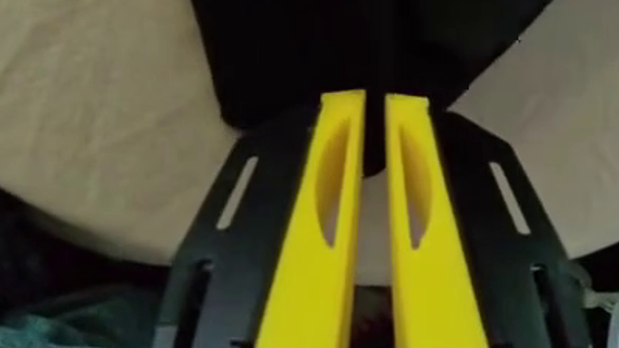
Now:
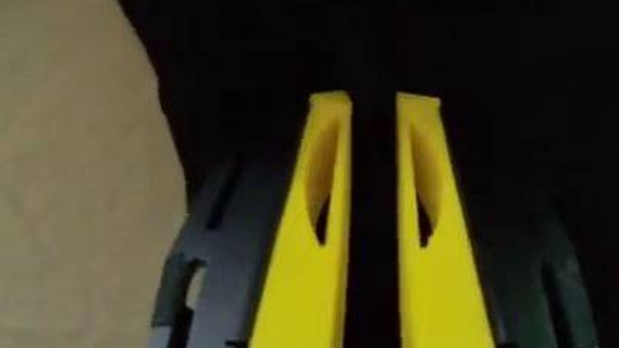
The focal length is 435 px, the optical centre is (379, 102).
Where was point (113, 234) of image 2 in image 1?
out of view
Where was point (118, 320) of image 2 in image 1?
out of view
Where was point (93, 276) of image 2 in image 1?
out of view
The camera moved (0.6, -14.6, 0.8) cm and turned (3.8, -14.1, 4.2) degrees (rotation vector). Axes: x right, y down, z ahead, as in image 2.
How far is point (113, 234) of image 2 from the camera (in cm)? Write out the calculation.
Match in image 1: out of view, so can't triangulate
Depth by eye ≈ 16.1 cm
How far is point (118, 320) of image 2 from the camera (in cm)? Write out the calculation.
Match in image 1: out of view, so can't triangulate
Depth by eye ≈ 15.6 cm
